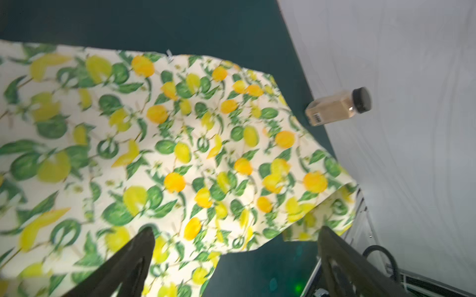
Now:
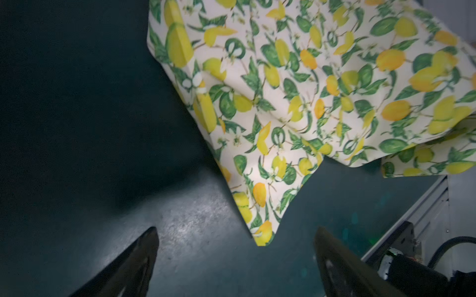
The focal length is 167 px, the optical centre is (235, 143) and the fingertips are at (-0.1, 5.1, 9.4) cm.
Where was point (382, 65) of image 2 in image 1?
[241, 171]
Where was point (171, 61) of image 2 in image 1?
out of view
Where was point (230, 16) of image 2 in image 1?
[63, 190]
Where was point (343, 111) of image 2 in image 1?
[218, 219]
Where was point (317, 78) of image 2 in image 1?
[185, 201]
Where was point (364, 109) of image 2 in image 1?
[239, 207]
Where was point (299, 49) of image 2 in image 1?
[163, 176]
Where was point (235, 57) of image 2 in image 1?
[63, 246]
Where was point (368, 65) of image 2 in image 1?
[230, 171]
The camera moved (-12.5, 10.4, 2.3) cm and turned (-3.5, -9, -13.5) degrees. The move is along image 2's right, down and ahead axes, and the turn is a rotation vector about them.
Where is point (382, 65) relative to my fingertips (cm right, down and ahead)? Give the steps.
In image 1: (241, 171)
Lens distortion: small
With the camera's turn undone = (241, 171) rotated by (3.5, 9, 13.5) degrees = (262, 165)
Disparity in x = 262 - 382 = -120 px
Pixels from centre = 262 - 235 = 27 px
Depth = (focal length × move right - pixels from centre × move ahead) / disparity = (167 × (-12.5) - 27 × 2.3) / (-120) = (-2087.5 - 62.1) / (-120) = -2149.6 / (-120) = 17.9 cm
Right of the camera ≈ 15.8 cm
Down from the camera ≈ -7.8 cm
From the fingertips = (right, down, depth) - fingertips = (15.8, -7.8, 17.9) - (-0.1, 5.1, 9.4) = (15.9, -12.9, 8.5) cm
If I closed now, would that point be between the fingertips? no
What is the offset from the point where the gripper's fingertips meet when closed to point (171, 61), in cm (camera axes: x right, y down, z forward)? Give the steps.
In image 1: out of view, so can't triangulate
Estimated depth ≈ 12.2 cm
Right of the camera ≈ -4.7 cm
Down from the camera ≈ -5.6 cm
From the fingertips = (right, down, depth) - fingertips = (-4.7, -5.6, 12.2) - (-0.1, 5.1, 9.4) = (-4.6, -10.7, 2.8) cm
If I closed now, would that point be between the fingertips? no
